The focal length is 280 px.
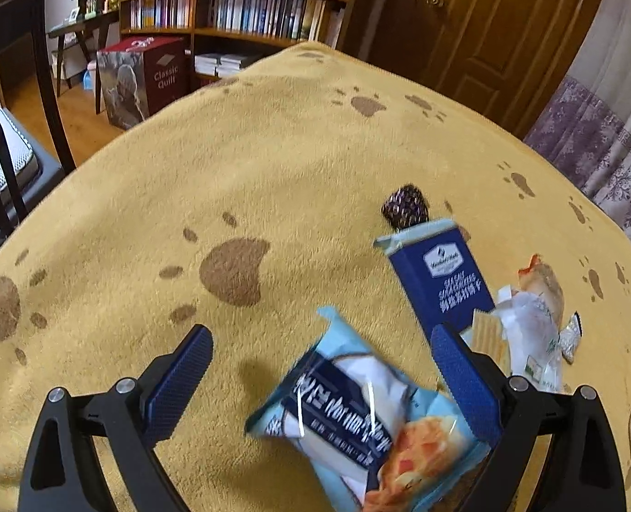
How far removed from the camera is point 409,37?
0.894 meters

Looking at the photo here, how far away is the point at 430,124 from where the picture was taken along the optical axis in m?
0.297

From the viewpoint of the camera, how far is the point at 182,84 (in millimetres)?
1212

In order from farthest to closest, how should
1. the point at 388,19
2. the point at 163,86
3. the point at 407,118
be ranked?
the point at 163,86
the point at 388,19
the point at 407,118

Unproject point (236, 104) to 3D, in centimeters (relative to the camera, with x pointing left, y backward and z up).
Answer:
(7.4, -22.5, 13.8)

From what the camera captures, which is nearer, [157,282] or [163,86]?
[157,282]

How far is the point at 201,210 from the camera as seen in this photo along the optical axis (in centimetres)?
16.4

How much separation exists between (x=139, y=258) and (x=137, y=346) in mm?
50

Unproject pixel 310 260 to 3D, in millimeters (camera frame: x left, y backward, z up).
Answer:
(3, -164, -3)

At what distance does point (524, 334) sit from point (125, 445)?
18.6 cm

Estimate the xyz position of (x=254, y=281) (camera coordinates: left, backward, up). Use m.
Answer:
(0.033, -0.149, -0.014)

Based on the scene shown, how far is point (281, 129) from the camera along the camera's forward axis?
0.735 ft

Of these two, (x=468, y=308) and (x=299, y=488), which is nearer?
(x=299, y=488)

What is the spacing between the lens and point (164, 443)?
97 mm

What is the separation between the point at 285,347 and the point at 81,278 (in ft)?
0.405

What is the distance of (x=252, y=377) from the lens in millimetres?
126

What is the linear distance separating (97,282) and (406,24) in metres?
1.338

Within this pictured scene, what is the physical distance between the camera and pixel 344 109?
26.2cm

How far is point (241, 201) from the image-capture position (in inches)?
6.85

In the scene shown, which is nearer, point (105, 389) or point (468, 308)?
point (105, 389)

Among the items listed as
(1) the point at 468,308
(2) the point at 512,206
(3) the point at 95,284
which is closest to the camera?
(3) the point at 95,284

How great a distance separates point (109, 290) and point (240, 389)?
0.289 ft
